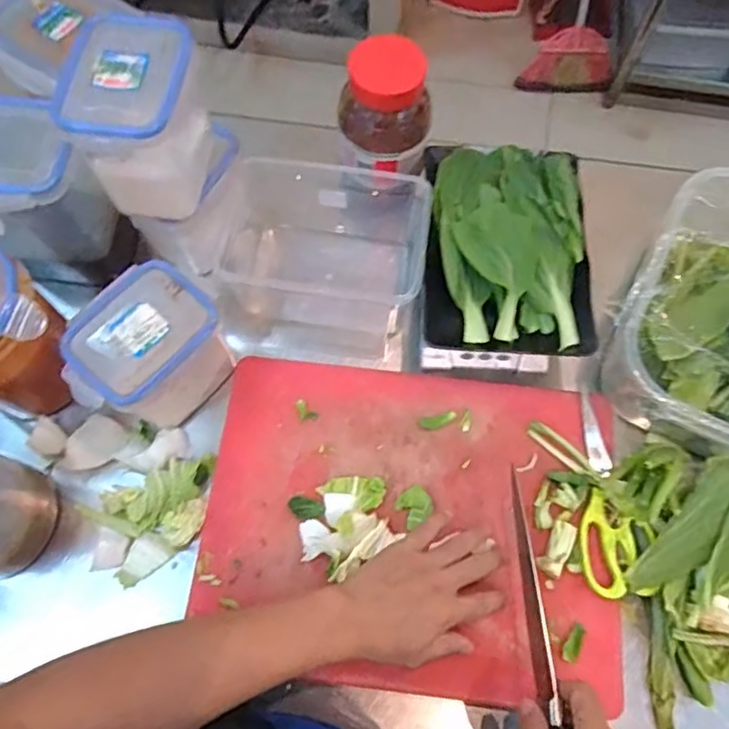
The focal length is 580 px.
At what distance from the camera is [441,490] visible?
0.580m

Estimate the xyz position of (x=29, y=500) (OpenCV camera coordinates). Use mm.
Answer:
(-309, 126, 537)

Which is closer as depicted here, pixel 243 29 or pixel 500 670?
pixel 500 670

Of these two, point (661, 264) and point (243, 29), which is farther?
point (243, 29)

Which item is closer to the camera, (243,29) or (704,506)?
(704,506)

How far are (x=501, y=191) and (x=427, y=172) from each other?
95mm

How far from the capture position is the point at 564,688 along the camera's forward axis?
0.452 meters

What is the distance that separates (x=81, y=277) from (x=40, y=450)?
19.6 cm

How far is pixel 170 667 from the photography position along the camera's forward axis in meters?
0.375

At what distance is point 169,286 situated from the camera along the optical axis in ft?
1.739

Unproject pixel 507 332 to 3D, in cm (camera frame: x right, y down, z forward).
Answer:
(14.1, -3.2, 57.7)

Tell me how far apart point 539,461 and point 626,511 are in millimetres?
91

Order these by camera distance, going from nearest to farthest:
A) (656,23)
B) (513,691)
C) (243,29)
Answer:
(513,691) < (656,23) < (243,29)

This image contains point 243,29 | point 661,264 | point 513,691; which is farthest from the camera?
point 243,29

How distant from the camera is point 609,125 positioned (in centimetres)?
181.7

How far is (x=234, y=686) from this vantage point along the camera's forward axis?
396 mm

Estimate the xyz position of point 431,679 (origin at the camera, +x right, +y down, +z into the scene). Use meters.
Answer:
(0.060, 0.282, 0.522)

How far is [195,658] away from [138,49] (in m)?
0.470

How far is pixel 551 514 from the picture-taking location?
1.851ft

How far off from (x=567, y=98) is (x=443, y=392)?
1.527 meters

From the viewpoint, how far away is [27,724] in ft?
1.051

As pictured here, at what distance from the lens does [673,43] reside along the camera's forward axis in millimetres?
1614

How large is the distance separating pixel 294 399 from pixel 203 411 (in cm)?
10.2
